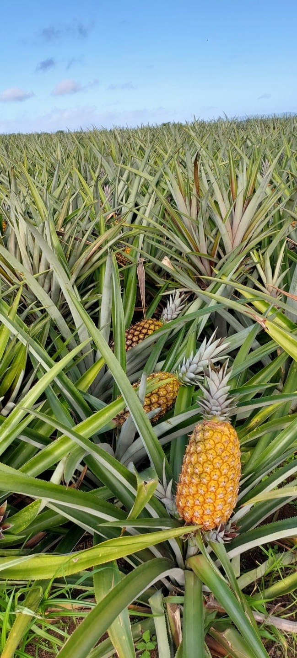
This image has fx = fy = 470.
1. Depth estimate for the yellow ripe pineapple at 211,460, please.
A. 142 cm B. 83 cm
B. 83 cm
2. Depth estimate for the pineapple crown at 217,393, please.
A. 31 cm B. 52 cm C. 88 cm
C. 88 cm
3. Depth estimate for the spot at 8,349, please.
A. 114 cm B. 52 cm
A. 114 cm
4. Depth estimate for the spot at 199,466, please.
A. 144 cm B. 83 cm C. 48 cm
B. 83 cm
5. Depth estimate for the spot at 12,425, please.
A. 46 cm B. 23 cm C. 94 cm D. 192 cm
C. 94 cm
